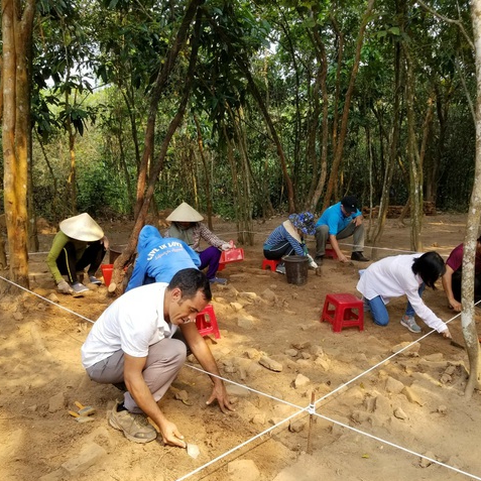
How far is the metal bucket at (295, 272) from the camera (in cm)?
527.7
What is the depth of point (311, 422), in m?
2.257
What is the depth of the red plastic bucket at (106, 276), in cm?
494.5
